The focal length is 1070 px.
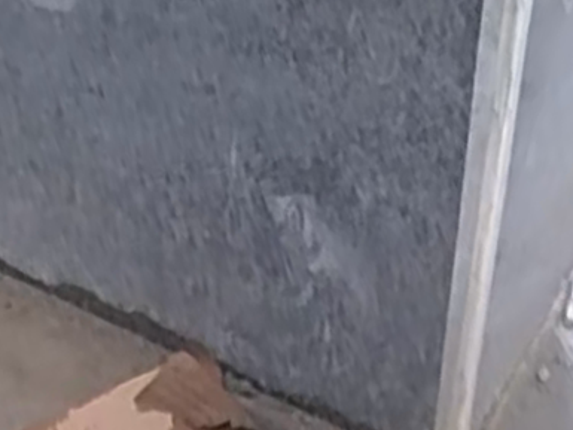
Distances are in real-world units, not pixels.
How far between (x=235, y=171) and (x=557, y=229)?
308mm

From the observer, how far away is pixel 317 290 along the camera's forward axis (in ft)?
2.34

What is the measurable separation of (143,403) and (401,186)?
0.29 m

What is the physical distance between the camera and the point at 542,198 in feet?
2.68

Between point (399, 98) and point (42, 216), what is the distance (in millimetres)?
368

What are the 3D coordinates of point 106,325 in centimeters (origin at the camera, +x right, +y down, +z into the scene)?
(-14.2, 8.7, 86.2)

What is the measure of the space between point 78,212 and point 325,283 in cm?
21.3

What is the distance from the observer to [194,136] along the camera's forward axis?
681 mm

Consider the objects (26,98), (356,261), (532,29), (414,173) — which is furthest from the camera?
(26,98)

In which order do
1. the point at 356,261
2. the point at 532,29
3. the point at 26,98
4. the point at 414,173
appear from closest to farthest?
1. the point at 532,29
2. the point at 414,173
3. the point at 356,261
4. the point at 26,98

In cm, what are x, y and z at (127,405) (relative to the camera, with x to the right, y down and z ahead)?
(-11.7, 14.1, 80.3)

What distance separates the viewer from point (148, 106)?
0.70 meters

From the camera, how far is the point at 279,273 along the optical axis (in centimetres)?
72.6

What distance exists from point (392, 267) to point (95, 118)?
22.3cm

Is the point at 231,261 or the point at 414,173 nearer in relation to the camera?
the point at 414,173

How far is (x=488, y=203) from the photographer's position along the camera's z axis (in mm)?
585

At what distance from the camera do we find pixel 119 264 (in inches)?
32.57

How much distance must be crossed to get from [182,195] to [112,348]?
0.614 ft

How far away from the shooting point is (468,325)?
2.141 feet

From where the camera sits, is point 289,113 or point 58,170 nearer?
point 289,113

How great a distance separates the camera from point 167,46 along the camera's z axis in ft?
2.21

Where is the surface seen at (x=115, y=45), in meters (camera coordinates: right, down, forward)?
(-0.105, -0.105, 0.671)

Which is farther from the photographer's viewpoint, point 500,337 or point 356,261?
point 500,337
